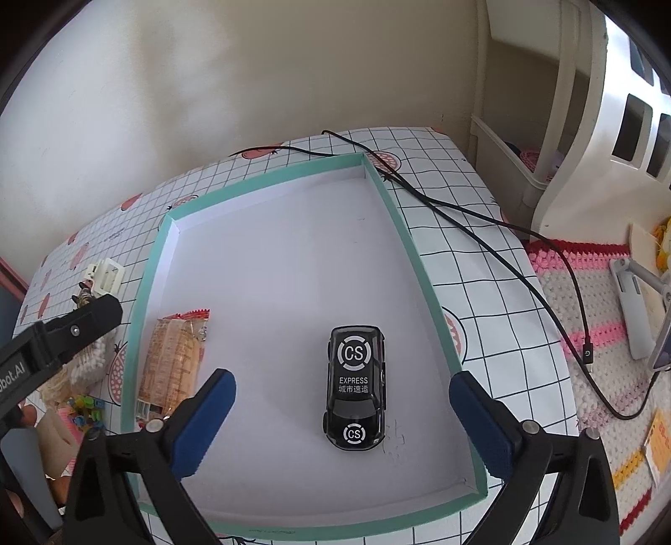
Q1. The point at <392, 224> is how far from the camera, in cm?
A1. 19.8 centimetres or so.

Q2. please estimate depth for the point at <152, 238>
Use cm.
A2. Somewhere near 26.6 centimetres.

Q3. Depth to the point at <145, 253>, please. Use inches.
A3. It's about 10.0 inches away.

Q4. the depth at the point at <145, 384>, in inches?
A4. It's 5.4 inches away.

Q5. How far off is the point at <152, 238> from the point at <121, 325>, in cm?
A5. Somewhere around 12.5 centimetres.

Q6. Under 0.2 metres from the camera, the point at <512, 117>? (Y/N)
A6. N

